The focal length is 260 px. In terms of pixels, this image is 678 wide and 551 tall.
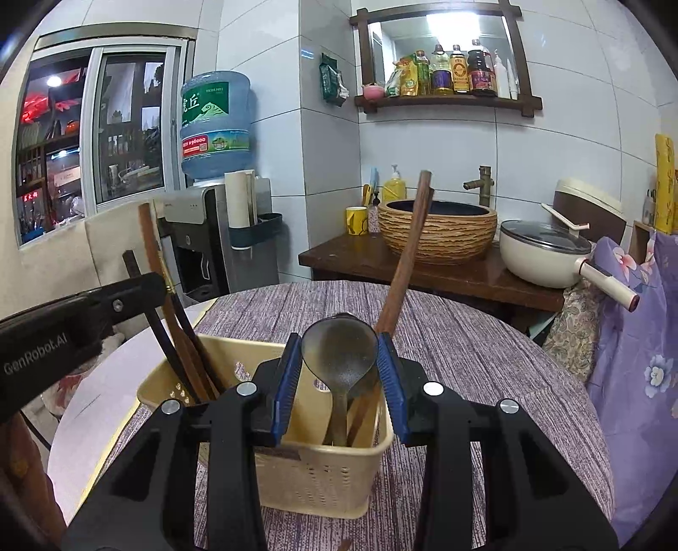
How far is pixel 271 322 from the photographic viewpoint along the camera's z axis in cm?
45.7

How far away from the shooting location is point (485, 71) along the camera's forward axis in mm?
588

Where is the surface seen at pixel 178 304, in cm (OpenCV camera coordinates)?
(-11.1, 2.1, 15.4)

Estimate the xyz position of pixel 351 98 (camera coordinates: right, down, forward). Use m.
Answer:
(0.052, -0.753, 0.937)

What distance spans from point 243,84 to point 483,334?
0.993 metres

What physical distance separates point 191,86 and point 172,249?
61.7 centimetres

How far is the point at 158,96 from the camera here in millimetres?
691

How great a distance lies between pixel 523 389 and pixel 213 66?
1483 mm

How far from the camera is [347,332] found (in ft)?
0.385

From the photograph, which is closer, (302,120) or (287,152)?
(302,120)

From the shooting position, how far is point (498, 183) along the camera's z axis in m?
0.826

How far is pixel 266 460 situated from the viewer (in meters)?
0.104

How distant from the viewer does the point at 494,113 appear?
0.727 m

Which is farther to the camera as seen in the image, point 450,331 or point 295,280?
point 295,280

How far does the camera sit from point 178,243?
2.751 feet

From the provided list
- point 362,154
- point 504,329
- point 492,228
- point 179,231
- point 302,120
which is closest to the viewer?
point 504,329

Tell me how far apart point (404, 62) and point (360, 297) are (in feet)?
3.071
